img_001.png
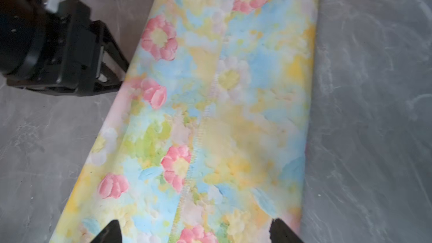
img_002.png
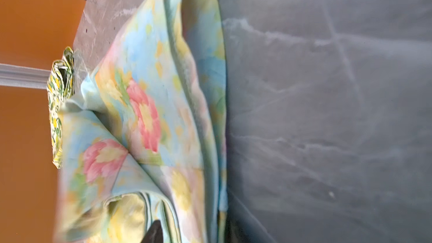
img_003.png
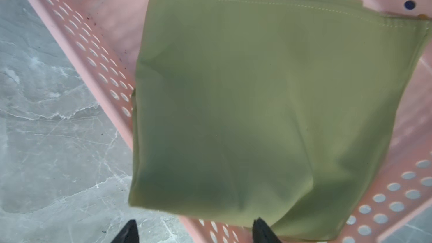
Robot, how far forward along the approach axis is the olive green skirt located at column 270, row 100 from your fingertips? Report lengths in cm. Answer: 10.6 cm or so.
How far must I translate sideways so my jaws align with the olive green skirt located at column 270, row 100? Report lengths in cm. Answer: 6.7 cm to the right, more or less.
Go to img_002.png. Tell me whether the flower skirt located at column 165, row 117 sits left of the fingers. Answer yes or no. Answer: Yes
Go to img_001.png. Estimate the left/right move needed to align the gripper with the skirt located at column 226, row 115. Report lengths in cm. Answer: 3.1 cm to the right, more or less.
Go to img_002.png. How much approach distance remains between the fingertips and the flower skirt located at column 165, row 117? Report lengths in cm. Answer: About 4.2 cm.
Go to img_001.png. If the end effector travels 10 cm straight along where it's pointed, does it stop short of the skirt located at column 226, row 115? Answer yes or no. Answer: Yes
